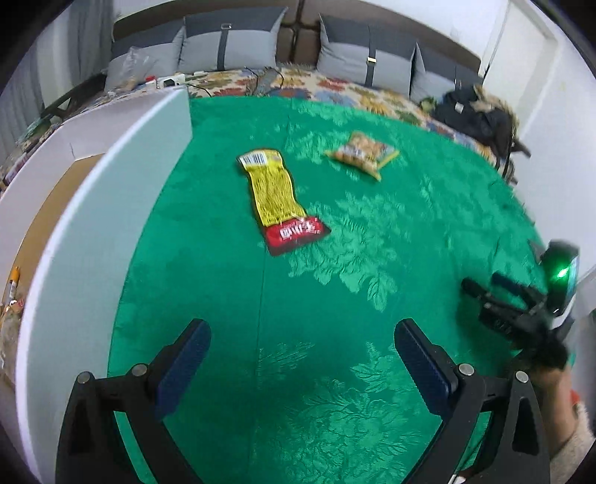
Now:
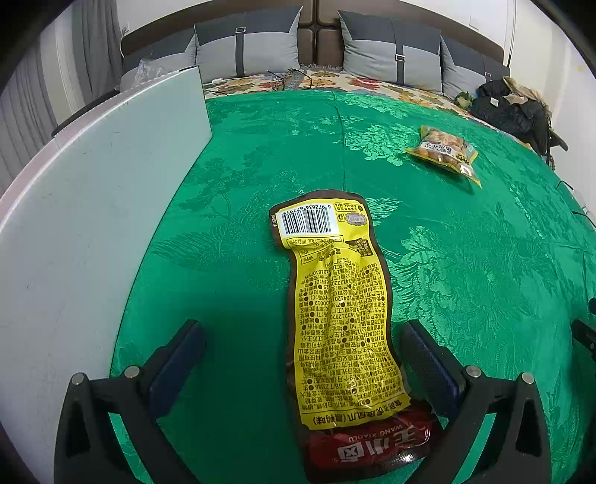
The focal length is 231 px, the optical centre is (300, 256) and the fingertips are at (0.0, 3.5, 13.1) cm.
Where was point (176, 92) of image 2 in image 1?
[171, 113]
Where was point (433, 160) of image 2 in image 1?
[345, 160]
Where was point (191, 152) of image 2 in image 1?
[178, 150]
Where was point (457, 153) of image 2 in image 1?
[366, 155]
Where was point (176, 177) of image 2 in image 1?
[168, 167]
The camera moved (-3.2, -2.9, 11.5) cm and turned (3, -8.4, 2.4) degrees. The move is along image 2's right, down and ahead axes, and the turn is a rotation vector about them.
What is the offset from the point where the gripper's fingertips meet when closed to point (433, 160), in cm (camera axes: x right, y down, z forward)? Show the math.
Match in image 1: (345, 160)
Lens distortion: too large to triangulate
Estimated depth ≈ 19.4 cm
Right of the camera ≈ 13.7 cm
Down from the camera ≈ -9.9 cm
From the fingertips = (right, down, depth) − fingertips = (13.7, -9.9, 19.4) − (0.0, 3.5, 13.1) = (13.7, -13.4, 6.3) cm
Between the fingers? no
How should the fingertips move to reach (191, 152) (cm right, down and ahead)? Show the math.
Match in image 1: (178, 150)
Lens distortion: too large to triangulate
Estimated depth ≈ 20.4 cm
Right of the camera ≈ -11.4 cm
Down from the camera ≈ -10.9 cm
From the fingertips = (right, down, depth) − fingertips = (-11.4, -10.9, 20.4) − (0.0, 3.5, 13.1) = (-11.4, -14.4, 7.3) cm
Between the fingers? no
